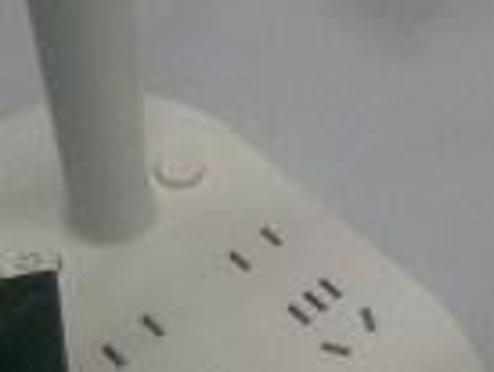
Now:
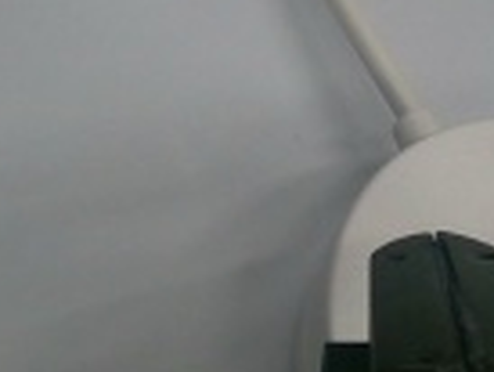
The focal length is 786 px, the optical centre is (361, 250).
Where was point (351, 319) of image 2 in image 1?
out of view
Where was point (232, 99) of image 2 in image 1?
out of view
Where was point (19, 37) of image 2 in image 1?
out of view
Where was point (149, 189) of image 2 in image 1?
out of view
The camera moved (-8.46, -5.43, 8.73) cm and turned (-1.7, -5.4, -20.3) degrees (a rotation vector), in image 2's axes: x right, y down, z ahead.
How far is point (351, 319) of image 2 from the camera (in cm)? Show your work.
Match in image 1: out of view, so can't triangulate
Depth by eye ≈ 13.0 cm
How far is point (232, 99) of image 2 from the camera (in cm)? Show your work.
Match in image 1: out of view, so can't triangulate
Depth by eye ≈ 18.5 cm
